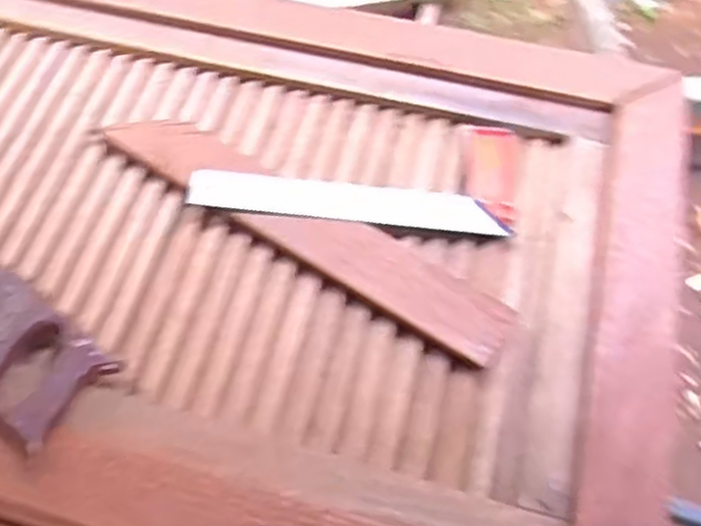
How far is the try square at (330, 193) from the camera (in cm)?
75.8
